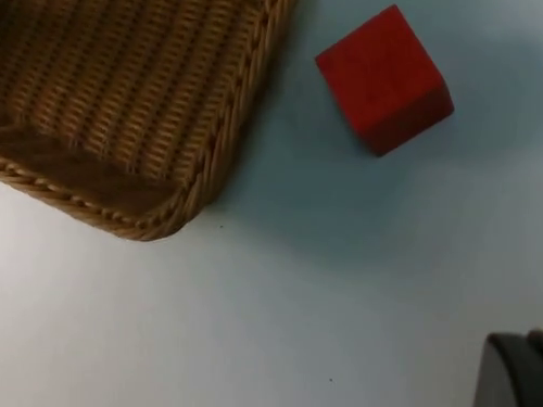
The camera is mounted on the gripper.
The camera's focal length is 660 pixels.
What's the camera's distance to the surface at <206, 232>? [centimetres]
40.2 cm.
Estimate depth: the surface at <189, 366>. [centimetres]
39.0 cm.
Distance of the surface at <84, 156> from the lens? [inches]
17.0 in.
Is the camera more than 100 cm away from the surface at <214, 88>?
No.
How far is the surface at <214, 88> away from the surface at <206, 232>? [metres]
0.089 m.
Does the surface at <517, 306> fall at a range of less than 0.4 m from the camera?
Yes.
